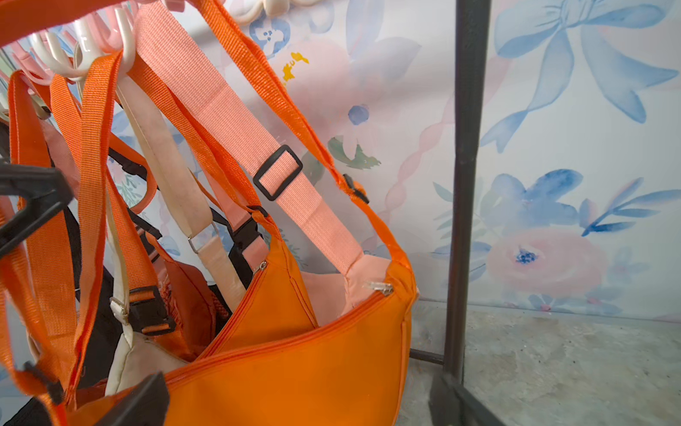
Along the camera's viewing axis, the orange crescent bag at (289,391) is 276 mm out.
Along the camera's viewing axis, point (252,168) is 257 mm out.
Along the camera's viewing axis, point (605,182) is 415 mm out.
Along the camera's viewing axis, point (381,266) is 324 mm out.
Along the camera's viewing axis, point (138,278) is 306 mm out.
Along the camera's viewing axis, point (586,343) is 459 mm out.
Taking depth into account, the orange crescent bag at (289,391) and point (381,266) are 153 mm apart.
The picture puts point (102,187) at a depth of 198 mm.
